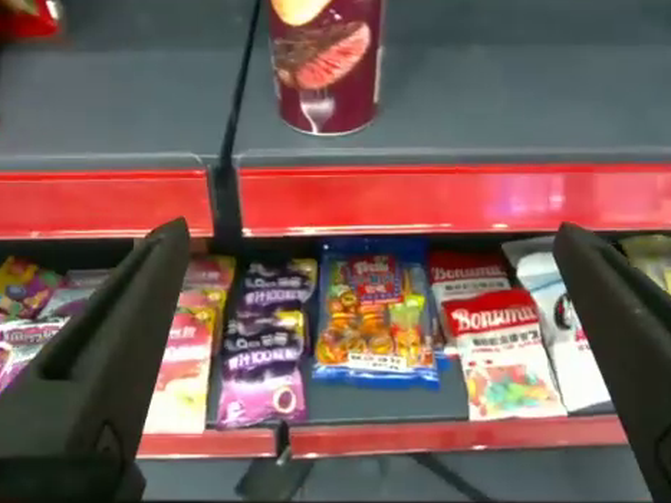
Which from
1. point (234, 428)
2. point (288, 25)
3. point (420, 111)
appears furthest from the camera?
point (234, 428)

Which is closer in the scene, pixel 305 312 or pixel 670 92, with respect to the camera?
pixel 670 92

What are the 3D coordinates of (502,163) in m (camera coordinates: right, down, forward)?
(0.095, -0.050, 0.268)

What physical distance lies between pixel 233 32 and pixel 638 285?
36.5 cm

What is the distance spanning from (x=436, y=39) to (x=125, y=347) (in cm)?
36.1

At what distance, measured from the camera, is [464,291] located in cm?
67.5

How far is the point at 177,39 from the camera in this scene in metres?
0.372

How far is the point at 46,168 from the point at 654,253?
2.713 ft

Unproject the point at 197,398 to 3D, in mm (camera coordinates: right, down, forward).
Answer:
(-173, 184, 587)

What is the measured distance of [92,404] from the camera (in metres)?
0.075

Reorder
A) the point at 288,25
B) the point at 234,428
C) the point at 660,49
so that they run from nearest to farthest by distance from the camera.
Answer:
1. the point at 288,25
2. the point at 660,49
3. the point at 234,428

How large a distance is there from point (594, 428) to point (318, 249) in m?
0.451

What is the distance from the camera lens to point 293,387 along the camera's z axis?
0.593m

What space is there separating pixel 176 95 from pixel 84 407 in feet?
0.932

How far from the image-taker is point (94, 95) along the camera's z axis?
1.045 ft

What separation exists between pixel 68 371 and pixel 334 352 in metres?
0.540

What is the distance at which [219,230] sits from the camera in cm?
28.1

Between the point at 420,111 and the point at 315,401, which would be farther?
the point at 315,401

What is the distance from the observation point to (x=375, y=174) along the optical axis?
0.861 feet

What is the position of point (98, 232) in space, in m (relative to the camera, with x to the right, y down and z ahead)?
(-0.141, -0.011, 0.280)

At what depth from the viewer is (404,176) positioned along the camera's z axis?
0.263 meters

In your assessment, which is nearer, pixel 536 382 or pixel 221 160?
pixel 221 160

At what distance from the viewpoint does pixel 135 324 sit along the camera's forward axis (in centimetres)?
9.2
